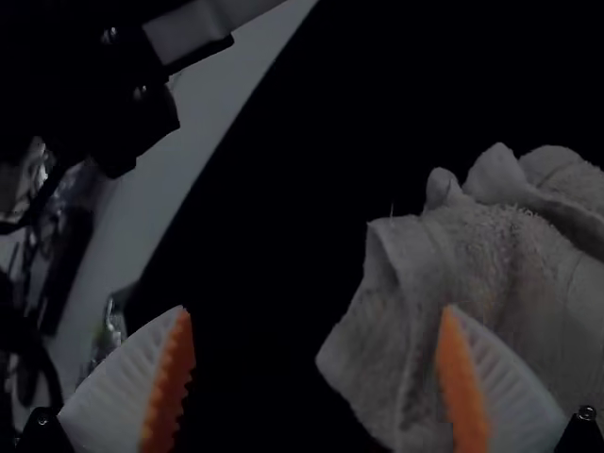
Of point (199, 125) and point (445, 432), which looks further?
point (199, 125)

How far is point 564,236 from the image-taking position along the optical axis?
0.131m

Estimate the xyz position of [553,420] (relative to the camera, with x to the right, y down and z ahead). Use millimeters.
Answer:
(51, 38, 91)

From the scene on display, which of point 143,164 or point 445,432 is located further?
point 143,164

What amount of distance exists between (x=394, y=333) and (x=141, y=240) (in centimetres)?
38.9

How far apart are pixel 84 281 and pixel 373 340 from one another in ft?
1.828

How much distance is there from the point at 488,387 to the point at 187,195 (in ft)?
1.208

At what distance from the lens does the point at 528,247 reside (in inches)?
5.20

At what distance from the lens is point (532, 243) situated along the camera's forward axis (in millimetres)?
132

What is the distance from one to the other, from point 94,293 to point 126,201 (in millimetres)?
118

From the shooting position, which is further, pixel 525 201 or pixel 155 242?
pixel 155 242

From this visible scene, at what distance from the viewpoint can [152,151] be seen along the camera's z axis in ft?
1.859

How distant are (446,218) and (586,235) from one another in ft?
0.141

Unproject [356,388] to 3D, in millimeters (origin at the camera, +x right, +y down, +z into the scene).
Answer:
(16, 52, 173)

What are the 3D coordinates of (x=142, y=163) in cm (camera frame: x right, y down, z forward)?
(-19.4, -8.7, 57.7)

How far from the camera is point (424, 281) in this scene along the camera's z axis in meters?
0.133

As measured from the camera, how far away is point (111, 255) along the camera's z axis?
22.19 inches

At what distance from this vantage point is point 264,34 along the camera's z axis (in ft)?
1.436

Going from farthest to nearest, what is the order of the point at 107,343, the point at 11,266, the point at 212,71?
1. the point at 11,266
2. the point at 212,71
3. the point at 107,343

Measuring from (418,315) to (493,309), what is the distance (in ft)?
0.076

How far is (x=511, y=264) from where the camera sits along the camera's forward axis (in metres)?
0.134

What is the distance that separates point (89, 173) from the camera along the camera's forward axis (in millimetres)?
705

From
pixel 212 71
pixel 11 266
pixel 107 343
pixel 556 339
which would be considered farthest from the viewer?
pixel 11 266
